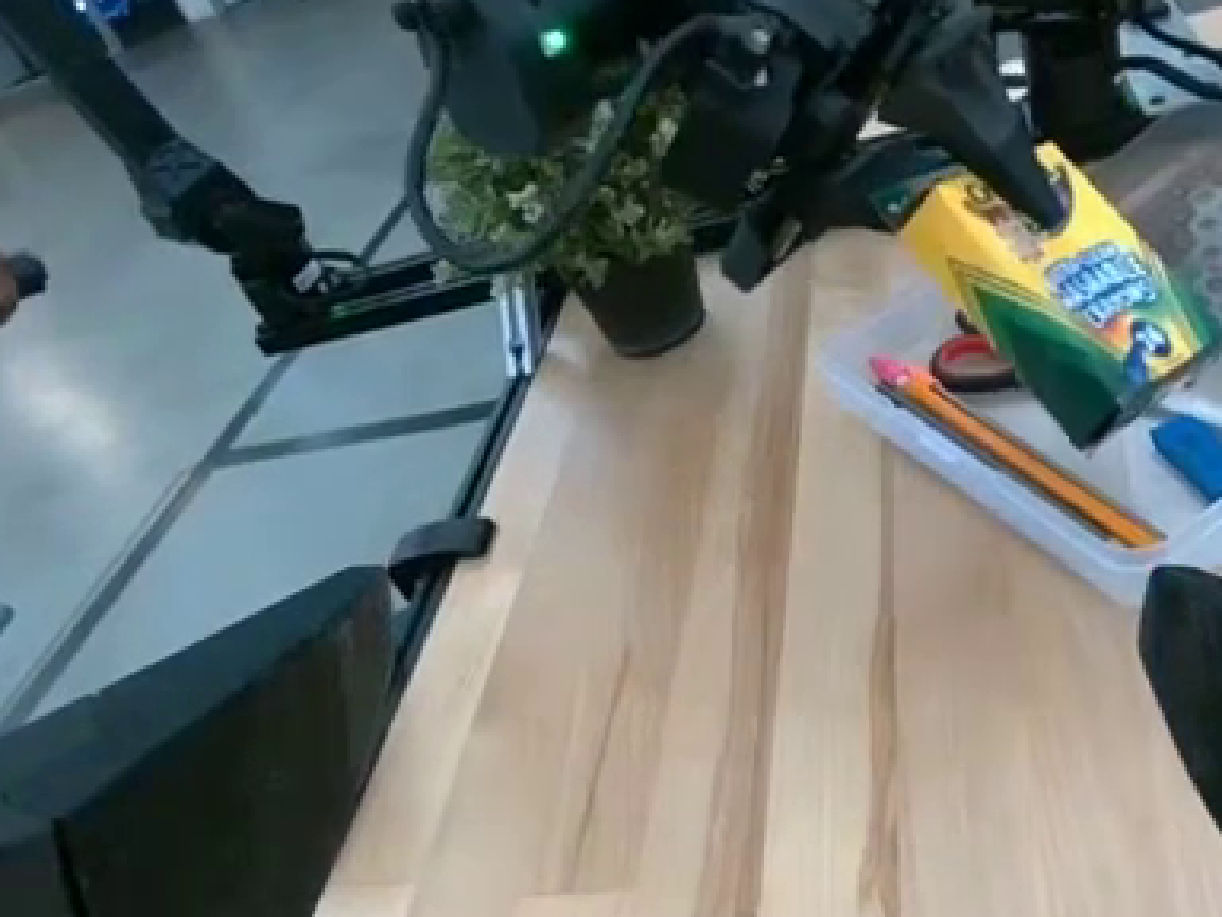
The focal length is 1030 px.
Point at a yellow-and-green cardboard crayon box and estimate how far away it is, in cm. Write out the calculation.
Location: (1067, 294)
Opposite edges: (971, 175), (1158, 396)
Size in the image = sqrt((1158 - 971)^2 + (396 - 175)^2) = 289 px
True size: about 10.2 cm
Depth = focal length * true size / size in the image = 1030 * 10.2 / 289 = 36.4 cm
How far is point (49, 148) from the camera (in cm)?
550.3
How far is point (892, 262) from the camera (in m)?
0.624
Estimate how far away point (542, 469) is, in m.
0.582
